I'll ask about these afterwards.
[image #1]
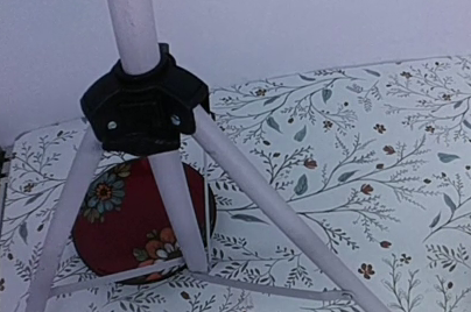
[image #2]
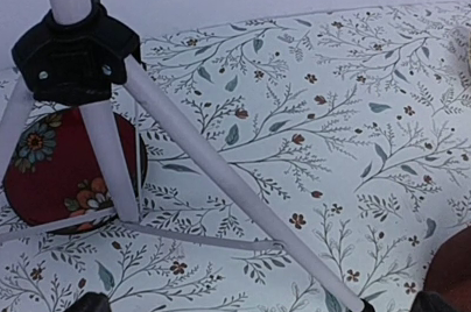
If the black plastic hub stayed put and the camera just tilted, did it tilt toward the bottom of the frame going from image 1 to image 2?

yes

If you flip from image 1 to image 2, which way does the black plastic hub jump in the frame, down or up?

up

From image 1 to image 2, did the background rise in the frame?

yes

